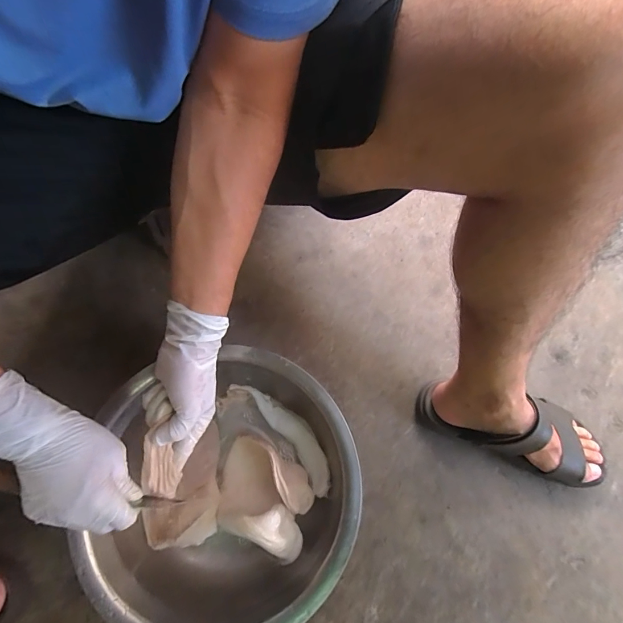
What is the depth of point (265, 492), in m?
0.445
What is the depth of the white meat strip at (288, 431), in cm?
50.3
